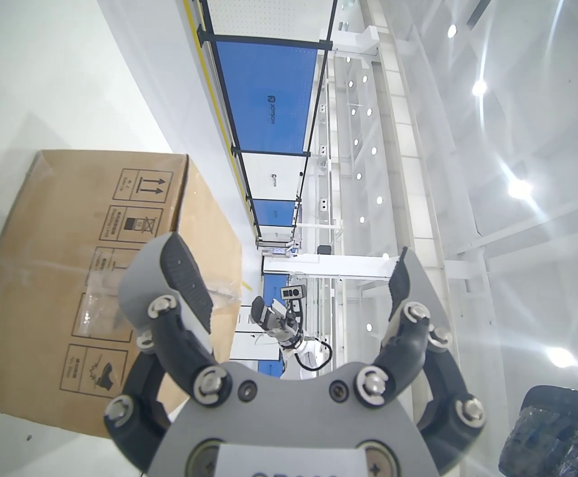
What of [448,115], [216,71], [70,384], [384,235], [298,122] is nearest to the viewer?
[70,384]

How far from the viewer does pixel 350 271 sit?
565.3cm

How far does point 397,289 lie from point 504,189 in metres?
4.86

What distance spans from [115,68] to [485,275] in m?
5.29

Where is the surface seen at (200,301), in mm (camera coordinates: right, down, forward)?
(-38, 27, 92)

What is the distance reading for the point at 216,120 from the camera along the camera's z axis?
95.93 inches

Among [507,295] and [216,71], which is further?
[507,295]

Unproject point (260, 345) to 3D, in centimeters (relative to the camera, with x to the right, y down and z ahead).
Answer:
(-39.0, 148.7, 298.8)

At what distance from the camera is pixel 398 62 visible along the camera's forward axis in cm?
553.0

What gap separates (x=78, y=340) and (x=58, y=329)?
0.02 meters

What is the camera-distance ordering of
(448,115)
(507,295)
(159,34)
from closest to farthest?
(159,34) < (507,295) < (448,115)

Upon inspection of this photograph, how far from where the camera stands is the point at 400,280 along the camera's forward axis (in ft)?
0.34

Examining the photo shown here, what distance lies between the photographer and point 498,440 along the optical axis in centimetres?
315.0

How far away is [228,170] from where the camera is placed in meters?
3.10

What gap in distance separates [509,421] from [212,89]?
21.330 ft

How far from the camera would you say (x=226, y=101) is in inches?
96.44

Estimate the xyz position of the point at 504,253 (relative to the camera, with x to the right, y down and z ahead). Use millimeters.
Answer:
(3643, 260, 3408)

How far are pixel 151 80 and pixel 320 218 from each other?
232.77 inches

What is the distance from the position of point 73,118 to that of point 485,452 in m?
6.46

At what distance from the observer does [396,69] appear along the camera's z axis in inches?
217.91

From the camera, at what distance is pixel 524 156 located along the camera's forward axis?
2972 mm

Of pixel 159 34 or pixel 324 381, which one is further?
pixel 159 34

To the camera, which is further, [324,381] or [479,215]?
[479,215]
